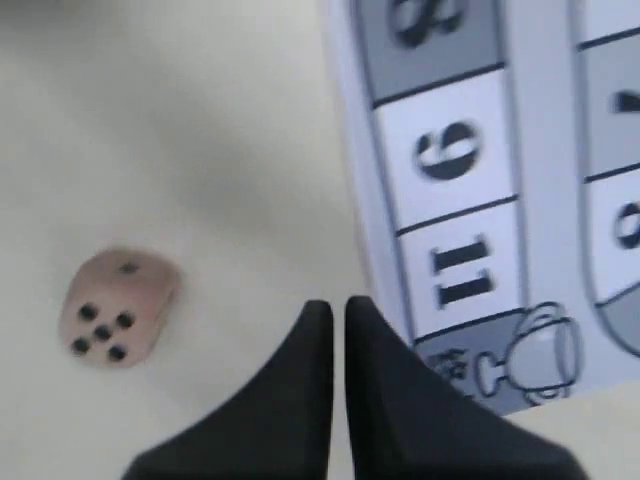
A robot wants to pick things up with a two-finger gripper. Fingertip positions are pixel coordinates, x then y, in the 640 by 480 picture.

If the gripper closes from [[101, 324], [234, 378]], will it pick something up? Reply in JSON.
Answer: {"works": false, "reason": "finger_hits_object"}

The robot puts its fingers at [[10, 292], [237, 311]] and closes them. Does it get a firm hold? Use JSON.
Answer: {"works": true}

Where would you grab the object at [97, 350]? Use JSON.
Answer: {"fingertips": [[49, 271], [197, 320]]}

